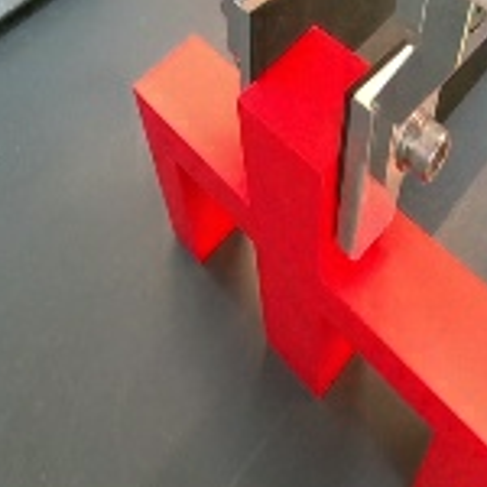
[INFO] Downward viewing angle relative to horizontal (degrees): 52 deg
